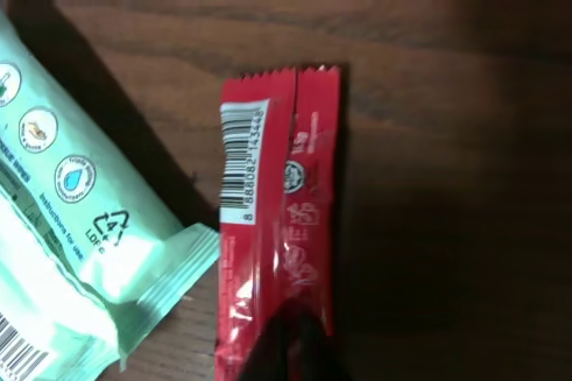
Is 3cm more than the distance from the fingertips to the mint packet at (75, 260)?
Nope
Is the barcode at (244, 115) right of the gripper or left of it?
It's left for the barcode at (244, 115).
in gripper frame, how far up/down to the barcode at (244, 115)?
Shift 2.0in up.
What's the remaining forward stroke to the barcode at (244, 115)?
1.1in ahead.
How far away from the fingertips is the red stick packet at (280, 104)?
Looks like 2.4in.
